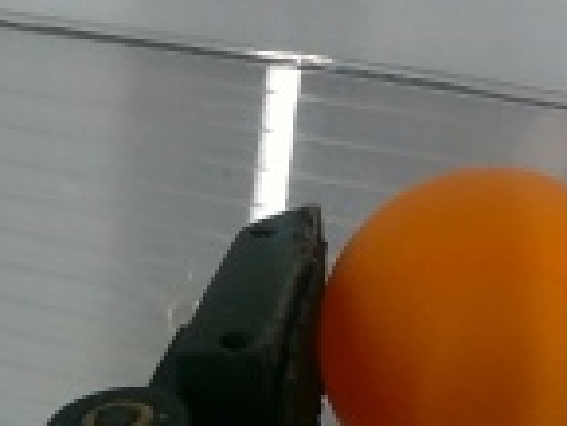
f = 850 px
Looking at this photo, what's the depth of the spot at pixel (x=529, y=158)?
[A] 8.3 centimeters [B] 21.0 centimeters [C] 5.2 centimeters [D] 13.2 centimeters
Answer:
B
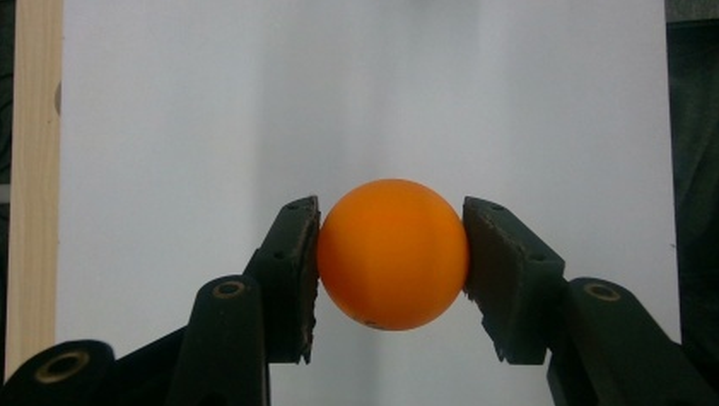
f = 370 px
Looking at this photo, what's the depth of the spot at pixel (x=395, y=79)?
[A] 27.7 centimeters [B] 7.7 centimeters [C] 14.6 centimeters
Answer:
A
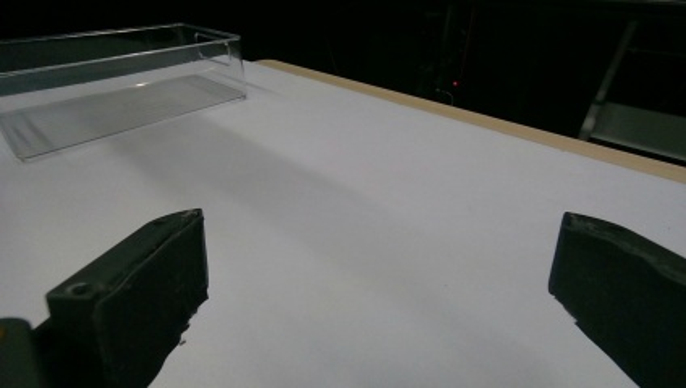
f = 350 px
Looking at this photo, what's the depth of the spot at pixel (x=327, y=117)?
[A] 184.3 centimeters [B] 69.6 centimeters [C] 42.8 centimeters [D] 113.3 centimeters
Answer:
C
